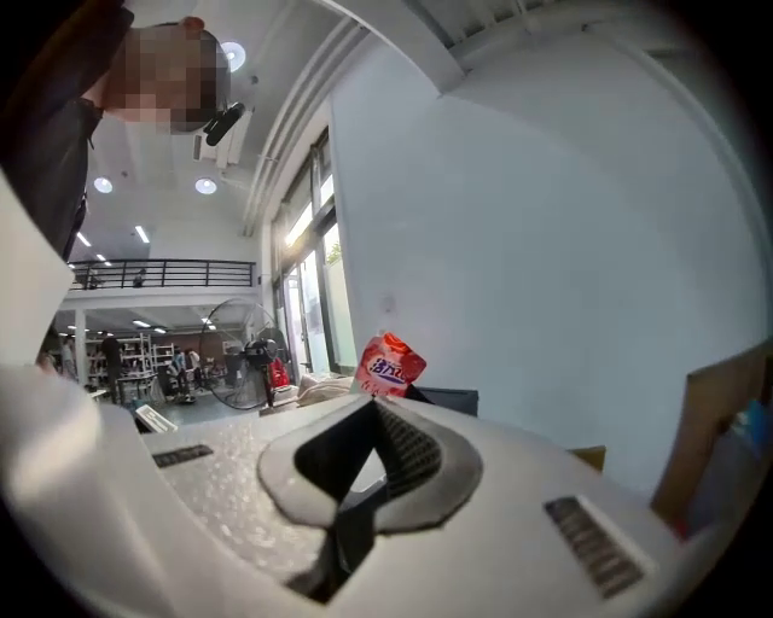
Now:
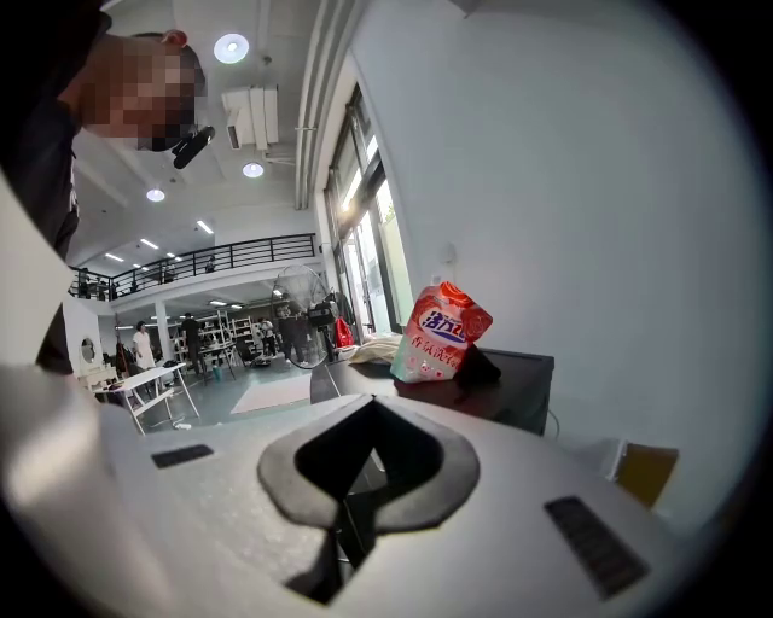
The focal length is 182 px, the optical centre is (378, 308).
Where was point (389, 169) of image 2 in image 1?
[341, 216]
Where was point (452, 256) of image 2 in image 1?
[391, 306]
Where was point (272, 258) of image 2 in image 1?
[206, 283]
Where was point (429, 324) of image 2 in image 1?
[375, 369]
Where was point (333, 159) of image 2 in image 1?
[287, 194]
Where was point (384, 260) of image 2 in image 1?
[326, 300]
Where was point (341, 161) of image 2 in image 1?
[294, 197]
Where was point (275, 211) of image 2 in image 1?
[219, 233]
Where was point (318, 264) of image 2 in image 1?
[254, 296]
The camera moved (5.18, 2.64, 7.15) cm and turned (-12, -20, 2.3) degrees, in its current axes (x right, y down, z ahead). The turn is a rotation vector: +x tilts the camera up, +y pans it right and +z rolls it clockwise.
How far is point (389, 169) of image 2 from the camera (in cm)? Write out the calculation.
In image 1: (341, 216)
Lens distortion: too large to triangulate
Depth ≈ 116.1 cm
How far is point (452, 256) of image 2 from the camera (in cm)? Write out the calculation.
In image 1: (391, 306)
Lens distortion: small
With the camera's turn undone = (391, 306) rotated by (12, 20, -2.3) degrees = (460, 263)
Parallax in x = 460 - 452 = 8 px, too small to triangulate
Depth ≈ 87.6 cm
